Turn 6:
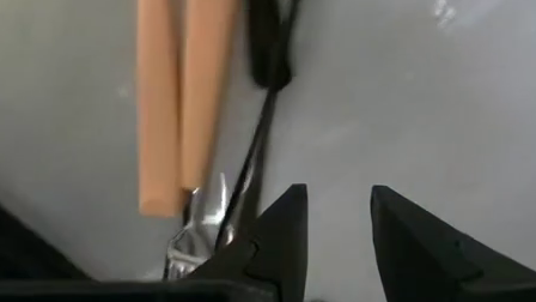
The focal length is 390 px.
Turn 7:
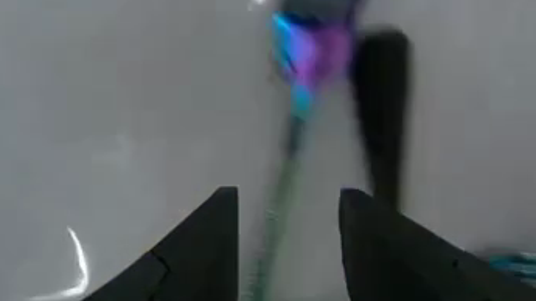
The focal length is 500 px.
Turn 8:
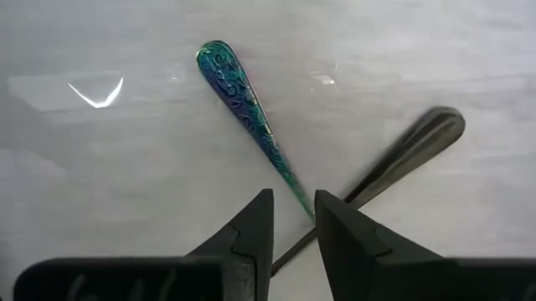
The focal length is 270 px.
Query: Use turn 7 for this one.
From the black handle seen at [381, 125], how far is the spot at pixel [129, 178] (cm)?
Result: Measured in 3D, the distance from the black handle seen at [381, 125] to the spot at pixel [129, 178] is 8.3 centimetres.
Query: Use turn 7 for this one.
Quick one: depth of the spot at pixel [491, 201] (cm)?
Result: The distance between the lens and the spot at pixel [491, 201] is 18.2 centimetres.
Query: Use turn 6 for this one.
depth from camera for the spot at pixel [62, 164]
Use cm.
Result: Seen from the camera, the spot at pixel [62, 164] lies at a depth of 20.7 centimetres.
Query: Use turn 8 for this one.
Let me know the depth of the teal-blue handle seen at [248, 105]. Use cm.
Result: The teal-blue handle seen at [248, 105] appears at a camera distance of 12.4 centimetres.
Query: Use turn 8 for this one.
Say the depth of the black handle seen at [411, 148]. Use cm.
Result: Relative to the camera, the black handle seen at [411, 148] sits at a depth of 13.2 centimetres.
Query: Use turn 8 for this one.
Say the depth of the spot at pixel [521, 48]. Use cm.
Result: Seen from the camera, the spot at pixel [521, 48] lies at a depth of 11.9 centimetres.
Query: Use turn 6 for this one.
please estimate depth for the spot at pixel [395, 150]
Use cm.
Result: The spot at pixel [395, 150] sits 17.5 centimetres from the camera.
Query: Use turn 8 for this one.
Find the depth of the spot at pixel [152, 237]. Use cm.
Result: The picture puts the spot at pixel [152, 237] at a depth of 15.3 centimetres.
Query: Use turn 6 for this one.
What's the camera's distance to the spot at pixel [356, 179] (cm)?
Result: The spot at pixel [356, 179] sits 18.4 centimetres from the camera.
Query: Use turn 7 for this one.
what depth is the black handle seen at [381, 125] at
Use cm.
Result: The camera depth at the black handle seen at [381, 125] is 16.7 centimetres.
